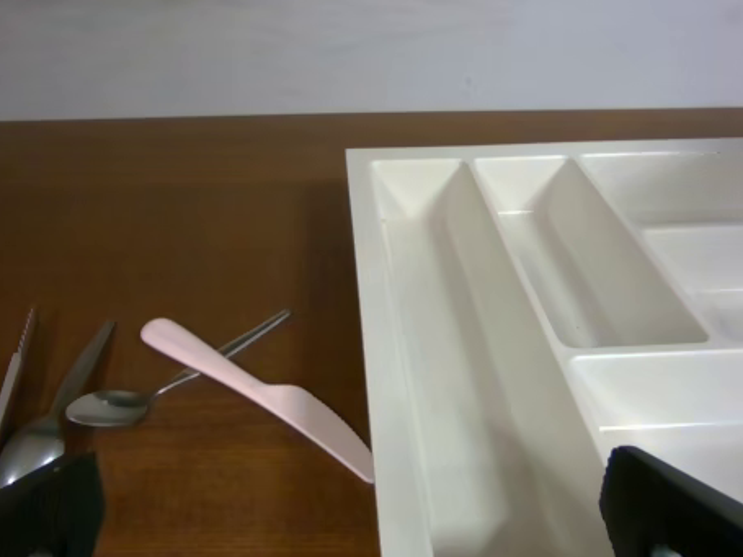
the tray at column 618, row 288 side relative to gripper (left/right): Right
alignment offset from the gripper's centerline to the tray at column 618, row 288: 17 cm to the right / 7 cm down
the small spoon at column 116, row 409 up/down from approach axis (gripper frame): 11 cm down
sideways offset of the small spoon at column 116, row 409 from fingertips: 13 cm to the left
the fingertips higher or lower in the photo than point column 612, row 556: Higher
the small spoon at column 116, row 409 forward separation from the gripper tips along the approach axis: 15 cm
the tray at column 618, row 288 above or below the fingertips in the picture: Above
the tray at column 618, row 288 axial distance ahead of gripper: 23 cm
